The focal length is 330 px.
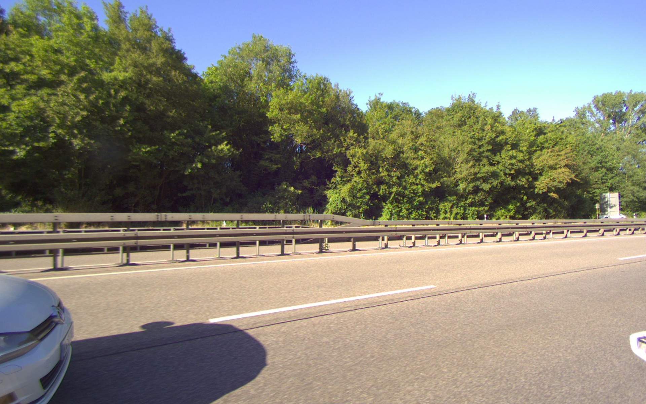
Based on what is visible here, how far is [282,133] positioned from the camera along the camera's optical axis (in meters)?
28.1

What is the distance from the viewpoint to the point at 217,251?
13072 millimetres

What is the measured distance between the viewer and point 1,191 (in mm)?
21161

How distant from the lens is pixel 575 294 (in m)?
5.72

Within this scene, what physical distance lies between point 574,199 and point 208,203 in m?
50.7

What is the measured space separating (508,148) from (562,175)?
275 inches

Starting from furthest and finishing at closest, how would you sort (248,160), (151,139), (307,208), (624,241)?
(248,160)
(307,208)
(151,139)
(624,241)

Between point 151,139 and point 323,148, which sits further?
point 323,148

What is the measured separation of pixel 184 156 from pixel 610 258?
936 inches

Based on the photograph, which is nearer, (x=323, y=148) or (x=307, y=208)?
(x=307, y=208)

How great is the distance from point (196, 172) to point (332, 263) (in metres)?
18.7

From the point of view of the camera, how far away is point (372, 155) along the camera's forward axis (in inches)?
1290

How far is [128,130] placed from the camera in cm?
2060

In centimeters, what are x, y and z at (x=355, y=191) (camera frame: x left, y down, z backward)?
(-286, -124, -3167)

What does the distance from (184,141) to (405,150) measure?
2291 cm

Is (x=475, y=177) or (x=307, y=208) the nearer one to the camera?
(x=307, y=208)

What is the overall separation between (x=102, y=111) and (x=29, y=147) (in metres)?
4.31

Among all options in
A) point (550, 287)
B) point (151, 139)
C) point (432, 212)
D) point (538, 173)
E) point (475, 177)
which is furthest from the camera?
point (538, 173)

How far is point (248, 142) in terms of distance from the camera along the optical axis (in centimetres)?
3232

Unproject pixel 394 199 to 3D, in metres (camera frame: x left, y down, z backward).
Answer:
(-7.12, -0.45, -33.99)

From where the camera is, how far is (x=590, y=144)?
69.4 metres

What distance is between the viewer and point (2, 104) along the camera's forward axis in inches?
795

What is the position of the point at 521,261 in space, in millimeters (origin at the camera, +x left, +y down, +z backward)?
(-5294, 1476, -8974)
